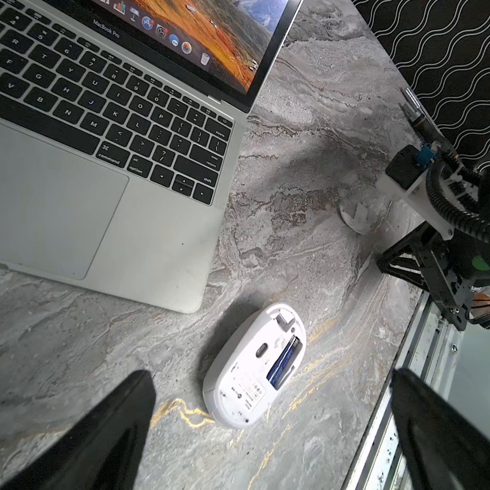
How far in front of the tool tip does the white wireless mouse near (255, 364) sit along the gripper's pointing direction, ignoring sideways offset?

8.5cm

The gripper needs to line up with the white wireless mouse near (255, 364); what side-to-side move does that take?

1.6cm to the left

